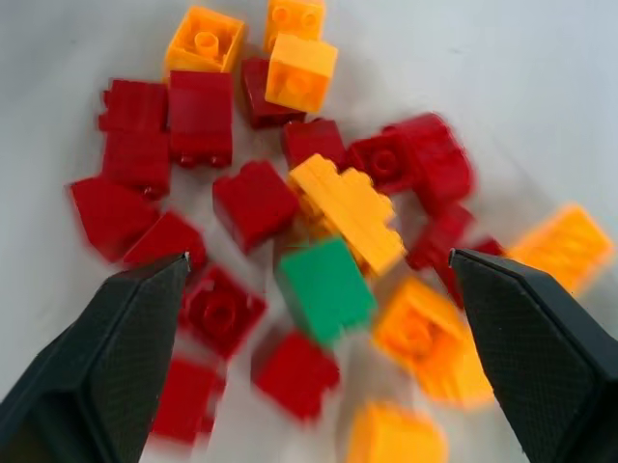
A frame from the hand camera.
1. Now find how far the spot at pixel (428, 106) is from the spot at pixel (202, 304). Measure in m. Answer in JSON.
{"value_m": 0.167}
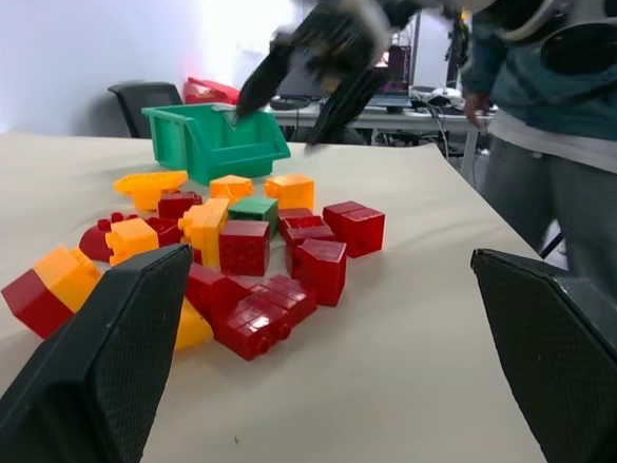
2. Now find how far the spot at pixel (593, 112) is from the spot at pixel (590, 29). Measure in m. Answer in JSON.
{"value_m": 0.621}
